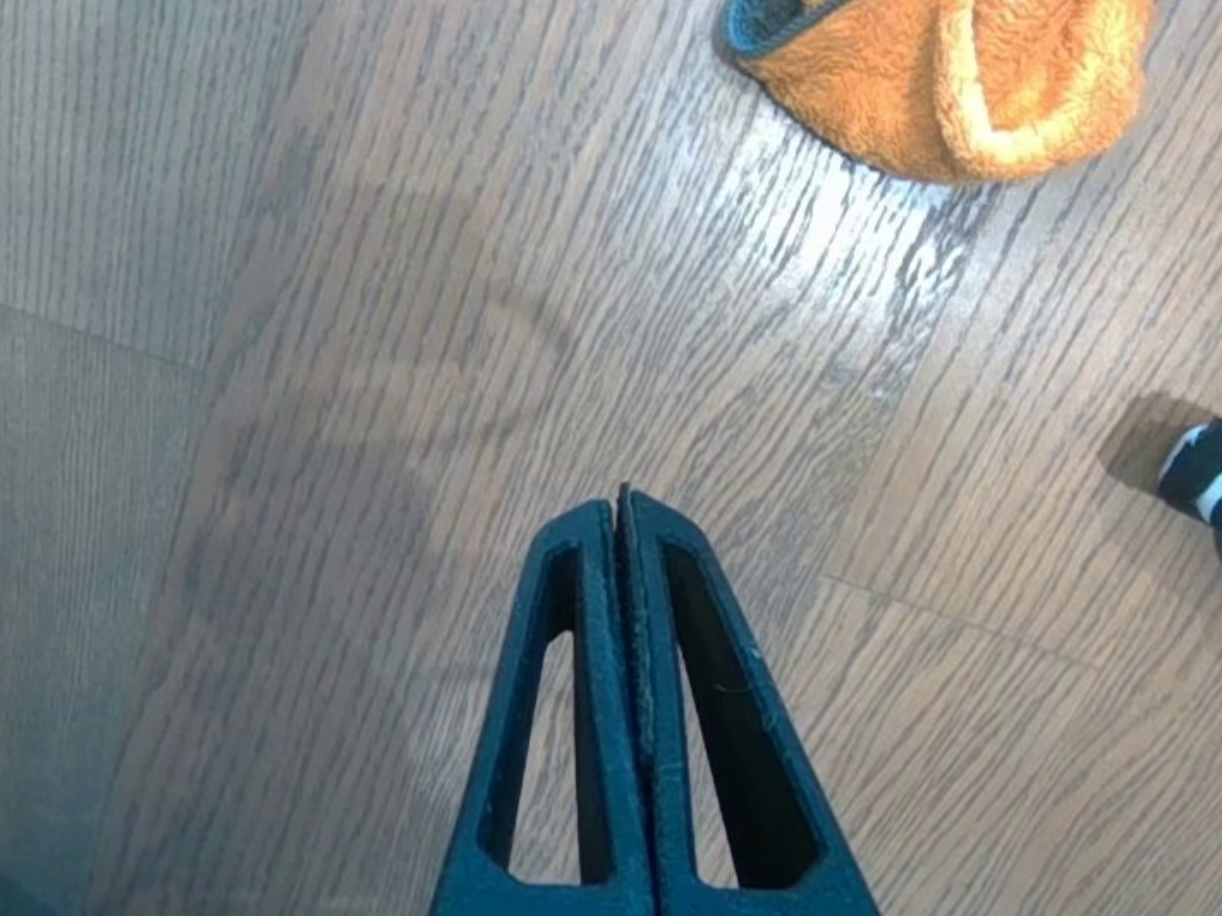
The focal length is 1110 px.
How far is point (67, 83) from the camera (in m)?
0.387
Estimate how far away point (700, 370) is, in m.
0.411
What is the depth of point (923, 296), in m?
0.399
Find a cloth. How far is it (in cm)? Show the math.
Pixel: (954, 61)
Edges: (745, 68), (1140, 68)
Span in pixels = 1140 - 745 = 395 px
Physical span ≈ 11.8 cm
Distance from the camera = focal length × physical span / span in pixels = 1110 × 11.8 / 395 = 33.2 cm
